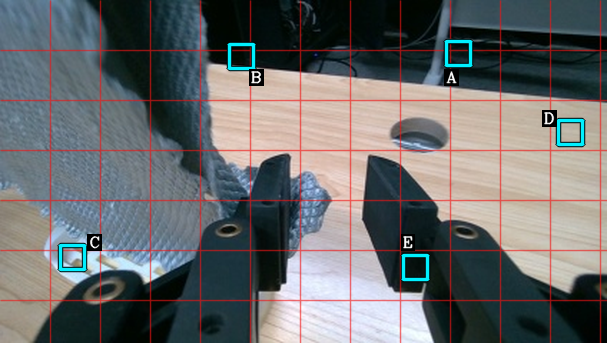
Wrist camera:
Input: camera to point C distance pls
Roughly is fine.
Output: ~22 centimetres.
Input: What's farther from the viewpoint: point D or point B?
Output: Point B.
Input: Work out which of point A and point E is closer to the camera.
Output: Point E.
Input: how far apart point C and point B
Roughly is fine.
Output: ~142 centimetres.
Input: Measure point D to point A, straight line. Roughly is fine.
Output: ~159 centimetres.
